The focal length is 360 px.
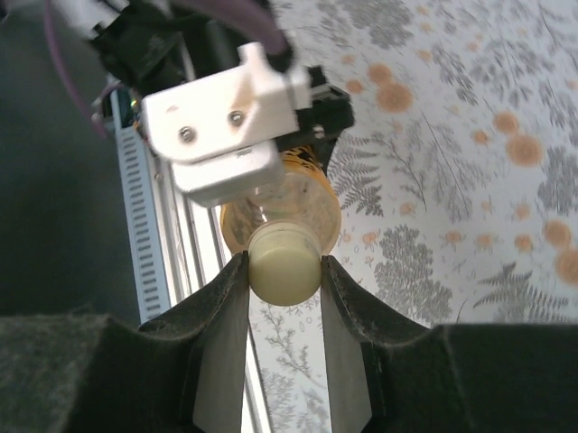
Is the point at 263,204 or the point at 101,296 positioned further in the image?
the point at 101,296

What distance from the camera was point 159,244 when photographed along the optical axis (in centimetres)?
46.1

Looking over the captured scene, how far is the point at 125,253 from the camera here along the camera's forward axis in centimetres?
46.3

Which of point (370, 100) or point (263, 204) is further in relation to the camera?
point (370, 100)

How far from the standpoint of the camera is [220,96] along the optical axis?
0.444 ft

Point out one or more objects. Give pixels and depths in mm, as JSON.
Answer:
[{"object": "small round pale plastic cap", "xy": [284, 263], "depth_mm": 128}]

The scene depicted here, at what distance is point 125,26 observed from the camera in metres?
0.372

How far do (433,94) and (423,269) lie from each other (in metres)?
0.233

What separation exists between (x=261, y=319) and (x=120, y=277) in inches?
17.21

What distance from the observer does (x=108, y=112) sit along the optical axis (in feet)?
1.722

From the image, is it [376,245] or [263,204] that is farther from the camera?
[376,245]

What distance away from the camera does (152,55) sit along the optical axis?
1.315ft

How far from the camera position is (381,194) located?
44.2 centimetres

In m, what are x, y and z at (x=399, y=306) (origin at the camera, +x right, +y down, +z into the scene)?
(0.125, 0.104, 0.406)

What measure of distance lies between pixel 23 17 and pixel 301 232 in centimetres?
72.2

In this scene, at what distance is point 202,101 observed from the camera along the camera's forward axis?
0.136 m

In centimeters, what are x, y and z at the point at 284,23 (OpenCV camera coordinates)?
(-1.0, -28.7, 52.7)

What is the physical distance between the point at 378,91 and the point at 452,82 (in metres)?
0.096
